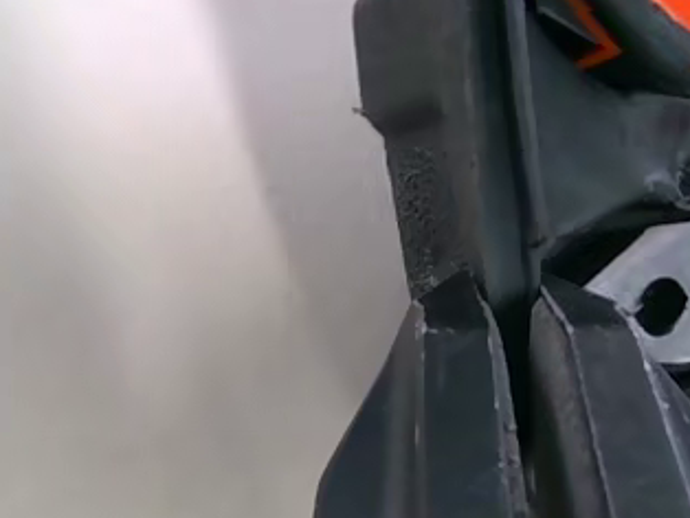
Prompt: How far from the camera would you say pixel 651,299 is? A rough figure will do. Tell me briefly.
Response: The depth of pixel 651,299 is 12 cm.

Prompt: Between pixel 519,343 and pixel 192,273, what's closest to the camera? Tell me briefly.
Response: Comparing how far pixel 519,343 and pixel 192,273 are from the camera, the nearer is pixel 519,343.

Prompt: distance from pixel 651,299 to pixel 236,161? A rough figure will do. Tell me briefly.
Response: The direct distance between pixel 651,299 and pixel 236,161 works out to 6 cm.

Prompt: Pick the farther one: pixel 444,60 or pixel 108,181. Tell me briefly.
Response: As for pixel 444,60 and pixel 108,181, the farther away is pixel 108,181.

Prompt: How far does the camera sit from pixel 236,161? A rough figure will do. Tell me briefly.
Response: The camera is separated from pixel 236,161 by 12 cm.

